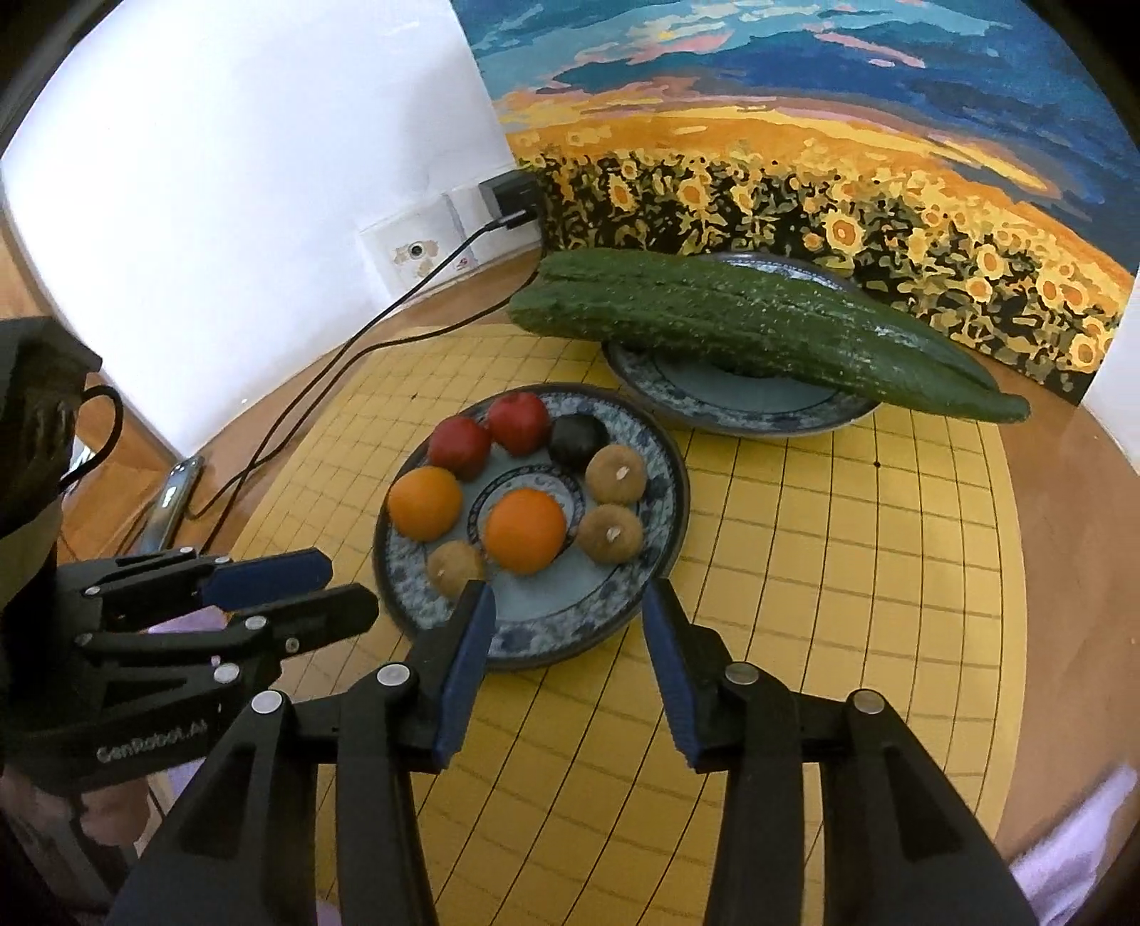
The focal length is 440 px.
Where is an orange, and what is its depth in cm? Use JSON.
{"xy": [524, 535], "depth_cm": 16.3}
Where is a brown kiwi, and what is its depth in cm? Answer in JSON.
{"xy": [611, 535], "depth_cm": 15.9}
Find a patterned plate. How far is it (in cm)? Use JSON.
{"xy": [556, 612], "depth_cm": 16.7}
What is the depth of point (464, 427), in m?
0.203
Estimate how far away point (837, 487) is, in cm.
17.1
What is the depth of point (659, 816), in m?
0.115
